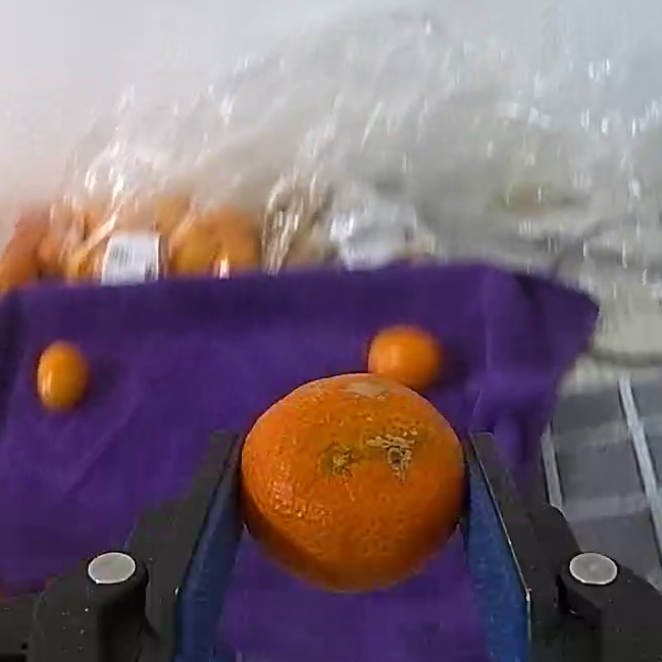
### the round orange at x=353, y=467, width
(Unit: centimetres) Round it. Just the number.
4

